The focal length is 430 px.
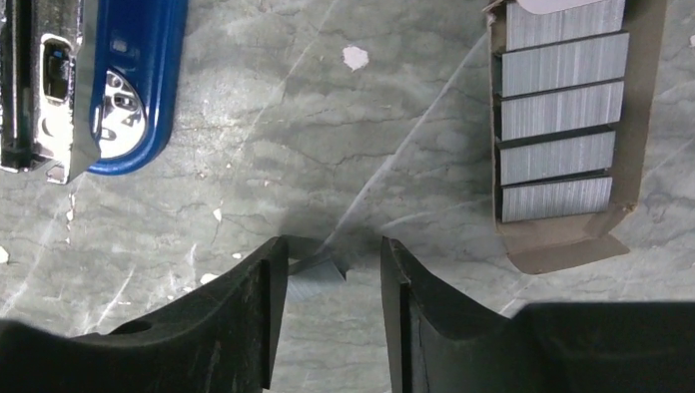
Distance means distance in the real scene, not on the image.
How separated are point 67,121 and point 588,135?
0.456ft

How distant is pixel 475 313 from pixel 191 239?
106mm

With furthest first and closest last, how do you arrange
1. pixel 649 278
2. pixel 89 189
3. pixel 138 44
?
pixel 649 278 > pixel 89 189 > pixel 138 44

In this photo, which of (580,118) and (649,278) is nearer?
(580,118)

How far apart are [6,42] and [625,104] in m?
0.154

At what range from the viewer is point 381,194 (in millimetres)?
144

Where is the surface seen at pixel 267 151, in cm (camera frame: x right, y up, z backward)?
(-2.5, 1.4, -13.6)

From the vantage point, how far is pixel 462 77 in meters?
0.126

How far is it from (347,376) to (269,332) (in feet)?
0.276

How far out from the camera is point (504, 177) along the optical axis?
13.3 centimetres

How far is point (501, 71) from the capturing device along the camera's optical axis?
11.9 centimetres

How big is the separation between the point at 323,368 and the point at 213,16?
0.463 ft

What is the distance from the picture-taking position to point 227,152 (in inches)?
5.33

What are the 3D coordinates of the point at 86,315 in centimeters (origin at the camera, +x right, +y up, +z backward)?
(-10.1, -4.6, -16.7)

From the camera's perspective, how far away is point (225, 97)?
0.127 meters

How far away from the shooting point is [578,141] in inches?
5.03

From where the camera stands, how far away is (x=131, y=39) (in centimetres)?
11.1

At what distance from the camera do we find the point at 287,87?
4.95 inches

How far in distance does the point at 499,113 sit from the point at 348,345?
0.358ft

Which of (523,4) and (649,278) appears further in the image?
(649,278)

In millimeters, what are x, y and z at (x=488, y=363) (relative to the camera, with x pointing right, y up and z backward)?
(14, -17, -43)

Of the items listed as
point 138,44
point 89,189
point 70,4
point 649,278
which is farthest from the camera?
point 649,278
